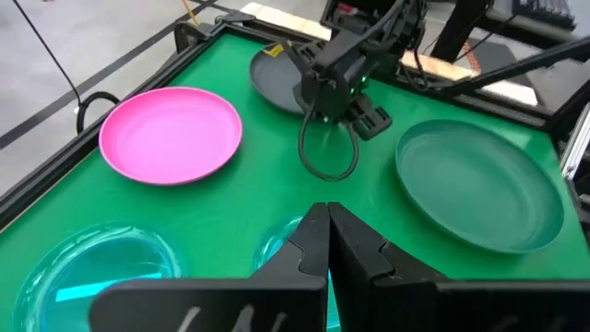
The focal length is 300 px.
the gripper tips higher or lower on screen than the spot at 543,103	lower
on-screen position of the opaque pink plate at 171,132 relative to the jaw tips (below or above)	above
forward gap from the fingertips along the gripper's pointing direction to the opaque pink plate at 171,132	36 cm
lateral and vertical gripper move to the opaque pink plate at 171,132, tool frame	left by 21 cm, down by 5 cm
